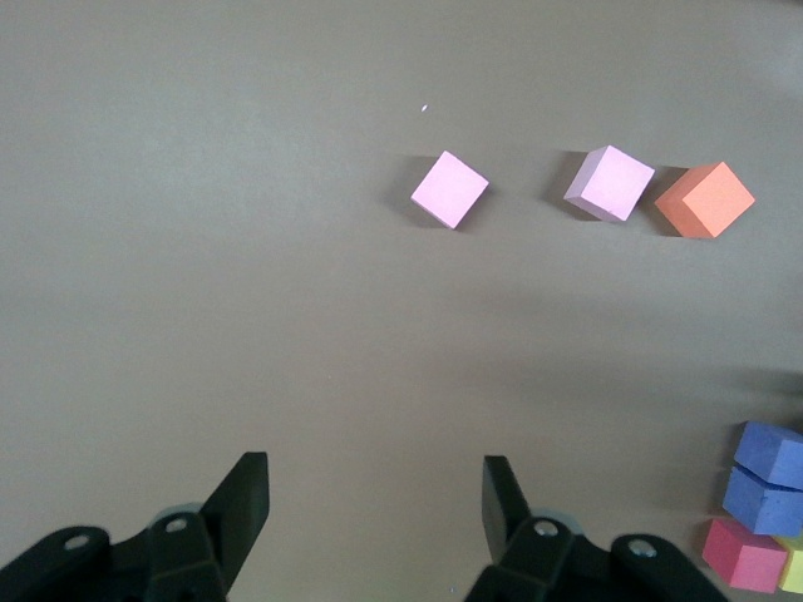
the pink block at x=449, y=188 width estimate:
0.06 m.
the purple block at x=606, y=188 depth estimate:
0.54 m.
real distance the purple block at x=606, y=188 to the orange block at x=709, y=197:
0.12 m.
depth to the orange block at x=709, y=197:
0.54 m.
